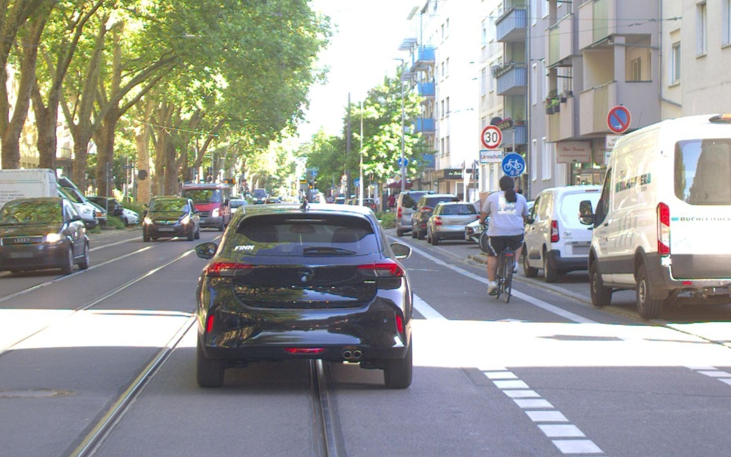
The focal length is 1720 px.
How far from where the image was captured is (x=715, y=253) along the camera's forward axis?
826 inches

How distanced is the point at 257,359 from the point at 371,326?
0.89 metres

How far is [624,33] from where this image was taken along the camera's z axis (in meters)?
51.4

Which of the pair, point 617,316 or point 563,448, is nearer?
point 563,448

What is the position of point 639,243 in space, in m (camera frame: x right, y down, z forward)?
(3.64, 0.19, 22.95)

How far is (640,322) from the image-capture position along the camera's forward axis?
2200cm

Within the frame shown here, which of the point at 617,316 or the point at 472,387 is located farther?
the point at 617,316

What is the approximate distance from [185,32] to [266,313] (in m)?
61.8

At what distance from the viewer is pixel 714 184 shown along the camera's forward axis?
827 inches

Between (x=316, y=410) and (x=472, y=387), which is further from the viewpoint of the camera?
(x=472, y=387)

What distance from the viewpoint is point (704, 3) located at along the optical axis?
46.9m

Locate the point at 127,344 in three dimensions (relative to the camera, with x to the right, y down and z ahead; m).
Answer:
(-2.41, 1.17, 17.48)

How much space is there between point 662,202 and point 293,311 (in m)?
9.99

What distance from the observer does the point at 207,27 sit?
73.7 m

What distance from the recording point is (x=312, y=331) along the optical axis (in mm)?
12589

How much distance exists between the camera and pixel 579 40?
60.2 m

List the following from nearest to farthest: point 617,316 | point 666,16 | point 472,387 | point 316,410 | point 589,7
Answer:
point 316,410, point 472,387, point 617,316, point 666,16, point 589,7

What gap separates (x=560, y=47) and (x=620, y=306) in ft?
163

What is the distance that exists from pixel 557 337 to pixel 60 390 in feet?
23.2

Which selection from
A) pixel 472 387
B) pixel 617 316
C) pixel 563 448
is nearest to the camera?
pixel 563 448

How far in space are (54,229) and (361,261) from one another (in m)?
21.1

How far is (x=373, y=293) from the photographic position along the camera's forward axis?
41.8 ft

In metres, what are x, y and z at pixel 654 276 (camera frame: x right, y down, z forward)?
(3.74, 0.62, 22.31)
